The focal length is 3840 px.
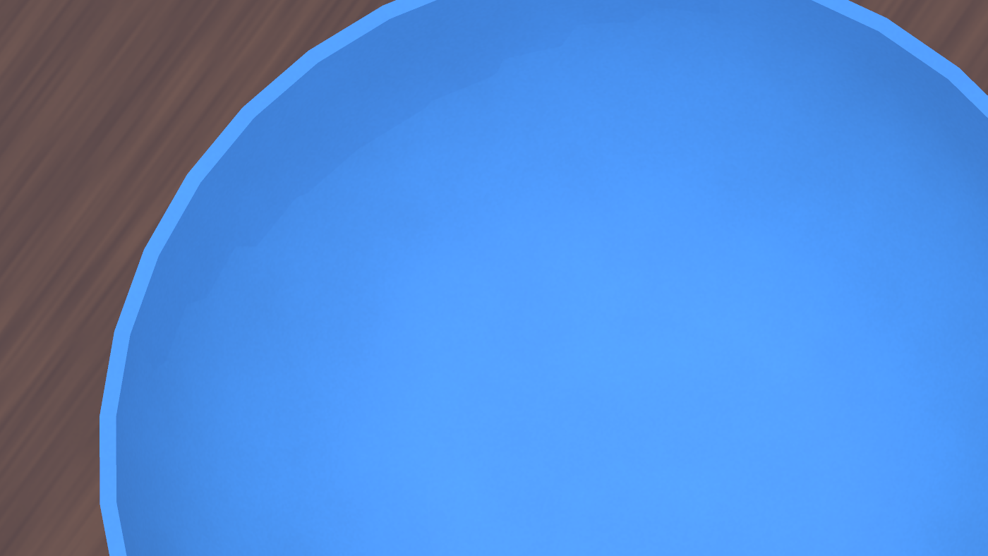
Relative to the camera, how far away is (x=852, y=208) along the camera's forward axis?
2.402 ft

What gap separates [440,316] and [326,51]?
2.51 inches

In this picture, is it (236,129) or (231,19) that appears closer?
(236,129)

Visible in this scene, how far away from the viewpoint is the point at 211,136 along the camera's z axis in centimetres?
76.6

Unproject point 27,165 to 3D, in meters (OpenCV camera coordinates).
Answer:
(-0.093, -0.022, 0.767)

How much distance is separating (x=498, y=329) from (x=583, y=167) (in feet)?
0.12

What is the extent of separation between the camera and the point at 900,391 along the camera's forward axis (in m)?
0.73

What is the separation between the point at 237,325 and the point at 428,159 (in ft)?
0.16

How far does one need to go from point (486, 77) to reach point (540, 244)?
0.04 meters

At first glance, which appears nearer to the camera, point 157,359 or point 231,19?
point 157,359

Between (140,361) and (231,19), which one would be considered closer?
(140,361)

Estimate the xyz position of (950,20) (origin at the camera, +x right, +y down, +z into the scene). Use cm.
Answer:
(9.1, -5.1, 76.4)

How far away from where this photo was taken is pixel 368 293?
739mm

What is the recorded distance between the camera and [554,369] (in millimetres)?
743

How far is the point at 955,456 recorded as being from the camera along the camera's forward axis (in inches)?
28.45

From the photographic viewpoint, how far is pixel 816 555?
0.73 m

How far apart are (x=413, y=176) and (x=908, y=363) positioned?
10.1cm

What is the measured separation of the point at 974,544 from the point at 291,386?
13.2cm

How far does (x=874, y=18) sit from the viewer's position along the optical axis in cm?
70.5

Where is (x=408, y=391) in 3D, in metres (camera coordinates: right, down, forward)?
(-0.017, 0.022, 0.742)

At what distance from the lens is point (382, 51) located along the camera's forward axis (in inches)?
28.23
